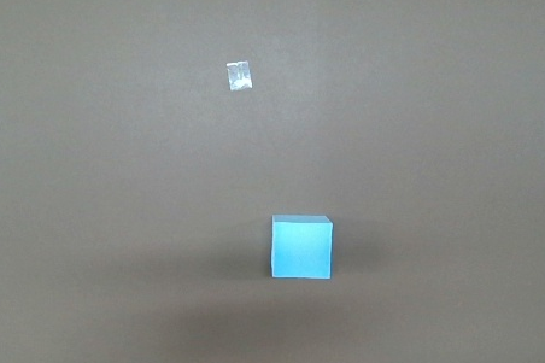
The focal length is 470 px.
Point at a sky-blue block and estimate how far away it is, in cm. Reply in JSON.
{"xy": [302, 238], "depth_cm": 49.8}
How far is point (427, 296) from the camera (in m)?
0.561
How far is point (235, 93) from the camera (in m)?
0.522
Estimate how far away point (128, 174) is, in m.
0.538
